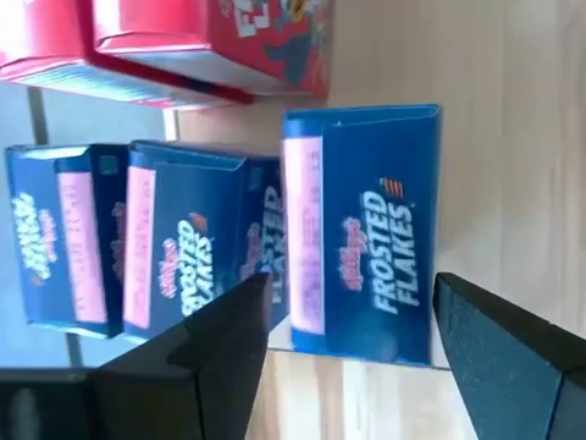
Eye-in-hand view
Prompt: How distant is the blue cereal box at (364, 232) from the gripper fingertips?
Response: 1.8 centimetres

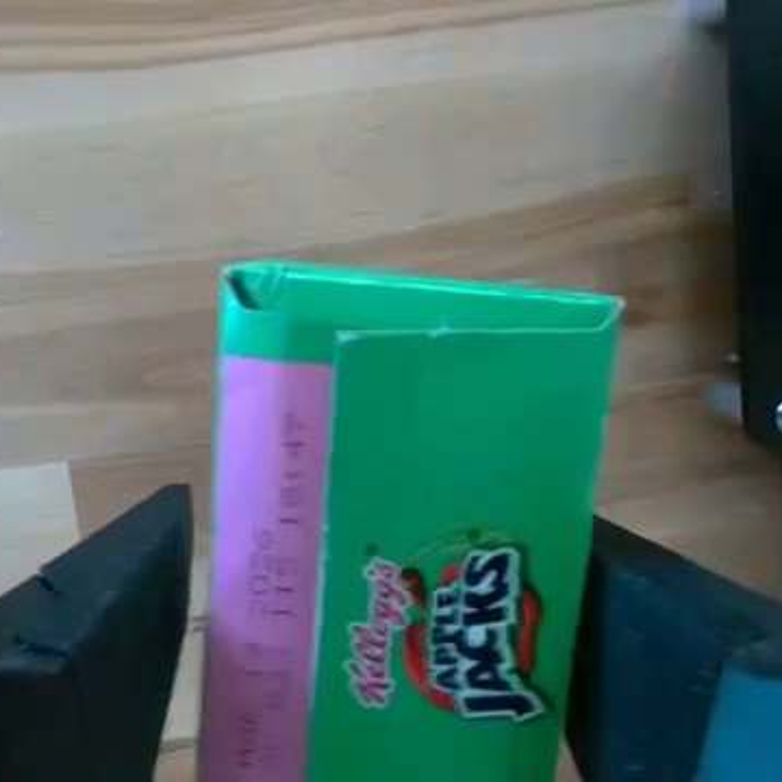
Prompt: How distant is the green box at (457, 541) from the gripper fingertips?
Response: 4.1 centimetres

